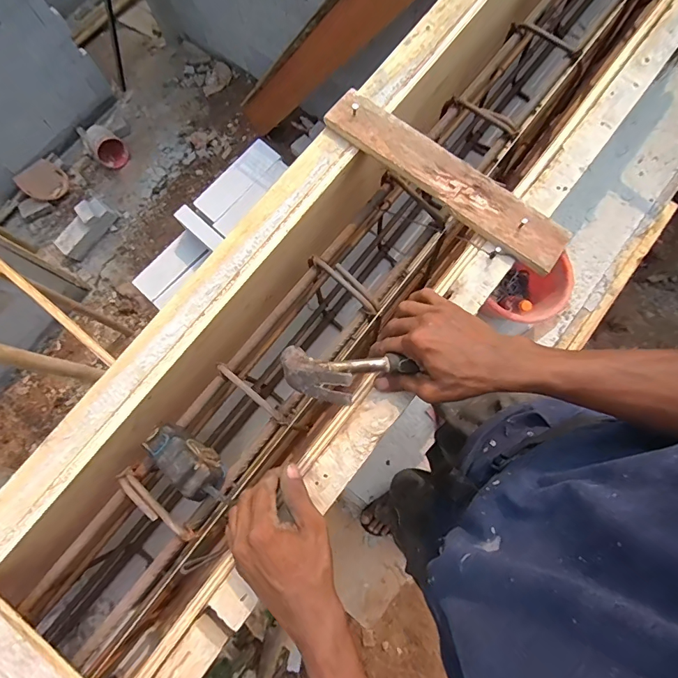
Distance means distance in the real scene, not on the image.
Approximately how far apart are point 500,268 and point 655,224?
1.304m

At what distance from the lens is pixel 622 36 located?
0.857m

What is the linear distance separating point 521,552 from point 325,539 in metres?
0.160

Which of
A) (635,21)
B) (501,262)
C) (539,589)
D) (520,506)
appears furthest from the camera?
(635,21)

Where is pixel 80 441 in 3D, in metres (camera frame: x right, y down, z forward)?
(-0.251, 0.099, 0.406)

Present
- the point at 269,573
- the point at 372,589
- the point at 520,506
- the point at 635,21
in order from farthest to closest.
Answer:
the point at 372,589
the point at 635,21
the point at 520,506
the point at 269,573

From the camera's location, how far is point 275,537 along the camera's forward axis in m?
0.335

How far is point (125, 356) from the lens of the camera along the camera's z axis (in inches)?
16.76

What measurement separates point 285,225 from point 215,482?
27.6 cm

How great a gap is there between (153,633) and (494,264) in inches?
28.30

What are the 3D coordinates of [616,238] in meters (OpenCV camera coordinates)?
(0.916, -0.333, 1.379)

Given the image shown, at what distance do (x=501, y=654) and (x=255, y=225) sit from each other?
1.374ft

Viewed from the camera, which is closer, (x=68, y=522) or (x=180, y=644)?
(x=180, y=644)

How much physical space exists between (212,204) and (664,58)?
7.701 feet

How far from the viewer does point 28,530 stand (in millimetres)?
392

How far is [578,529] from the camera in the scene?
297mm

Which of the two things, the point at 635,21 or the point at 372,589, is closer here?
the point at 635,21

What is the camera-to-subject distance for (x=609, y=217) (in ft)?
4.513

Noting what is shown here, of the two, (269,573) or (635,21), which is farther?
(635,21)

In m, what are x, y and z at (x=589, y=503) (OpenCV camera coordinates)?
(0.179, 0.118, 0.299)

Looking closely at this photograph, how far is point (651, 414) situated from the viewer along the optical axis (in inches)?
12.65

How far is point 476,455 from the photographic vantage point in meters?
0.519

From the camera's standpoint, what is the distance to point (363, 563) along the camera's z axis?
125.1 centimetres
